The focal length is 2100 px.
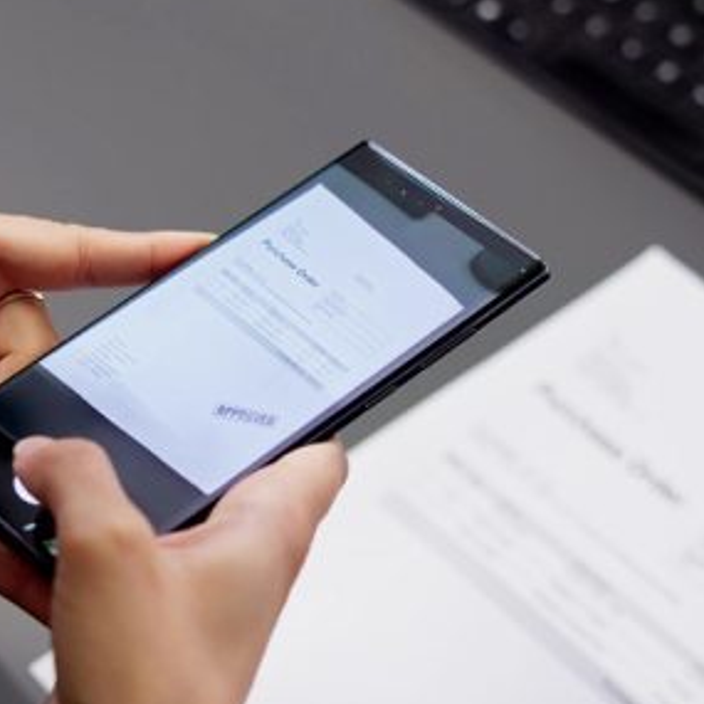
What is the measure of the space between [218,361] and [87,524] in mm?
120

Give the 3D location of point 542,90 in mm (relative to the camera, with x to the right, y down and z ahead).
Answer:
(84, -115, 936)

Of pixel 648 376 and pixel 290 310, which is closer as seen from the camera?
pixel 290 310

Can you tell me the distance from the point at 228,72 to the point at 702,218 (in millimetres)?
219

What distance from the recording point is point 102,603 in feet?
1.95

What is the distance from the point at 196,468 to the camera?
679 millimetres

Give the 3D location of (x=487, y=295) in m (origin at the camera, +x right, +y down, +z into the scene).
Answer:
(0.05, -0.02, 0.71)

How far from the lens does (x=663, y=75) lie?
0.93 metres

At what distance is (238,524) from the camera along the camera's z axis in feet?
2.08

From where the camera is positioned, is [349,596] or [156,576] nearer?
[156,576]

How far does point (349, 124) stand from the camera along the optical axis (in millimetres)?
922

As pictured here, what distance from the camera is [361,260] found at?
0.72 m

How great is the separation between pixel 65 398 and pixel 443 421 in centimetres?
18

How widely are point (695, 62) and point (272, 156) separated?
0.19 m

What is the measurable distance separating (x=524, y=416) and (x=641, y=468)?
2.0 inches

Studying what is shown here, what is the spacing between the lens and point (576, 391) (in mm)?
834

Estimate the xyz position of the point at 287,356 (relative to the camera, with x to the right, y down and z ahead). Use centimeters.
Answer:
(-2, 0, 70)

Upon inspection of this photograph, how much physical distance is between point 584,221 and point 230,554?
12.8 inches

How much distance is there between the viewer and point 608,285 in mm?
870

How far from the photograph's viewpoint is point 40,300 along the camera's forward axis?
2.59 feet

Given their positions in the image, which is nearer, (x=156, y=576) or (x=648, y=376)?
(x=156, y=576)

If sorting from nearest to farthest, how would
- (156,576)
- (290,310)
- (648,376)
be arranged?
(156,576) → (290,310) → (648,376)

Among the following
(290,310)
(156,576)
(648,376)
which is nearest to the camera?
(156,576)
